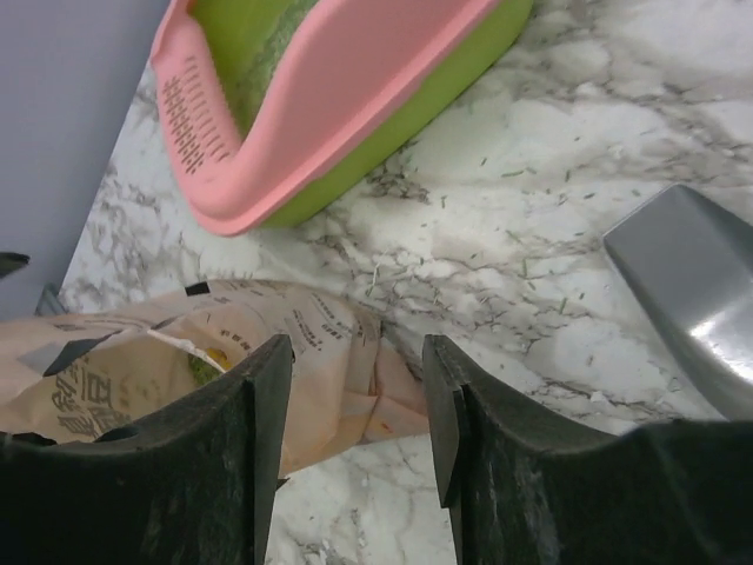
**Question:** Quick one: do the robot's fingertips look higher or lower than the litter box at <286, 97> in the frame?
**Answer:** The robot's fingertips are lower in the frame.

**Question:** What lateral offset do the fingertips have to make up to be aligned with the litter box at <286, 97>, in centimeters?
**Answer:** Something like 4.9 cm to the left.

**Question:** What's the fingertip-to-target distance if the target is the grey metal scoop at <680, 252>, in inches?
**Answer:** About 8.2 in.

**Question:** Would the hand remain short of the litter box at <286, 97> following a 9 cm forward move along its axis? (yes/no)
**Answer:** yes

